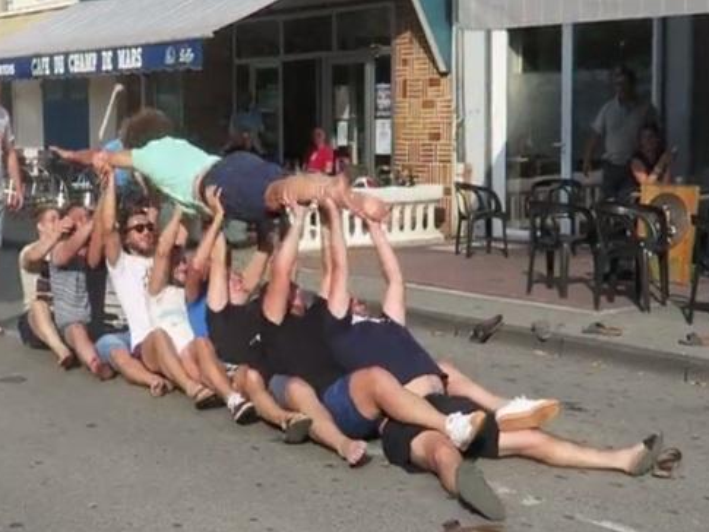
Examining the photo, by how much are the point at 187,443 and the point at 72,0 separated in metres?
18.4

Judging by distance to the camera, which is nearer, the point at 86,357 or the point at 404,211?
the point at 86,357

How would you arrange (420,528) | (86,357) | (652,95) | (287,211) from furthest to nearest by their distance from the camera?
(652,95), (86,357), (287,211), (420,528)

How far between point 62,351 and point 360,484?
337 centimetres

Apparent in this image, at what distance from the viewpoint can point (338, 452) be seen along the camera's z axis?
679 centimetres

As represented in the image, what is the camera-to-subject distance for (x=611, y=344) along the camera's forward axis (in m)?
9.68

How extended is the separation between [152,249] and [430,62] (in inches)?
331

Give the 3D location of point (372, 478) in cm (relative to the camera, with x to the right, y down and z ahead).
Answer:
(8, 96, 651)

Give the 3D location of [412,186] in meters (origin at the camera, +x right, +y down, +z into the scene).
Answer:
(0.67, -0.91, 16.48)

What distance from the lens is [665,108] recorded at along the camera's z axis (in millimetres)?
14189

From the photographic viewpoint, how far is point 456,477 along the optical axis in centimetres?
598

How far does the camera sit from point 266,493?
632cm

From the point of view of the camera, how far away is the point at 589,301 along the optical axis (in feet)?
37.6

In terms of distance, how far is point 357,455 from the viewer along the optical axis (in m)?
6.64

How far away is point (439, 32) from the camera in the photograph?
16118 mm

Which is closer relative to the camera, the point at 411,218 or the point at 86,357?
the point at 86,357

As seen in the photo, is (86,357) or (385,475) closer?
(385,475)

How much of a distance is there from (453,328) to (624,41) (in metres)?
5.15

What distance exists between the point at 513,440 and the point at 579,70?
935 centimetres

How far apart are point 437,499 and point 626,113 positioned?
8.00 meters

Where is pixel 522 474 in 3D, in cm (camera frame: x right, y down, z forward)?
(76, 94, 654)

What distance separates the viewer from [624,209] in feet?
35.4

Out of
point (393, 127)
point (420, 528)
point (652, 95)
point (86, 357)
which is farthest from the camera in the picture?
point (393, 127)
